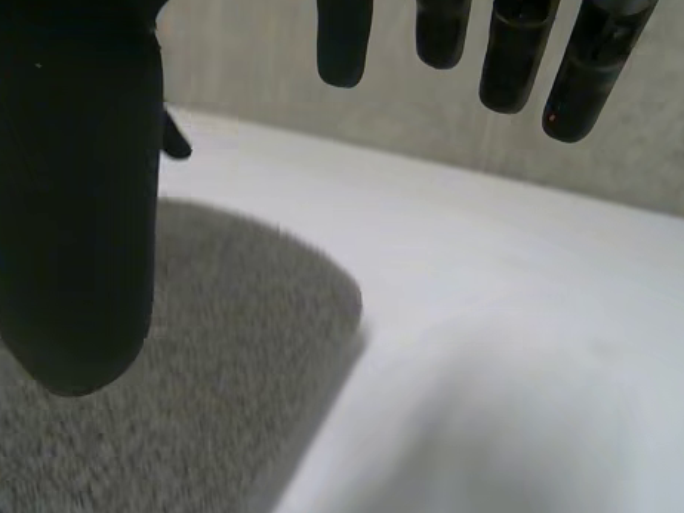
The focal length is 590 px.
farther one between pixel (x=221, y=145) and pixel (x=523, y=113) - pixel (x=221, y=145)
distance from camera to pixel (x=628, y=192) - 62.5 cm
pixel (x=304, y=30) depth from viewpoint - 77.0 cm
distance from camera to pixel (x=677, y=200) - 60.3 cm
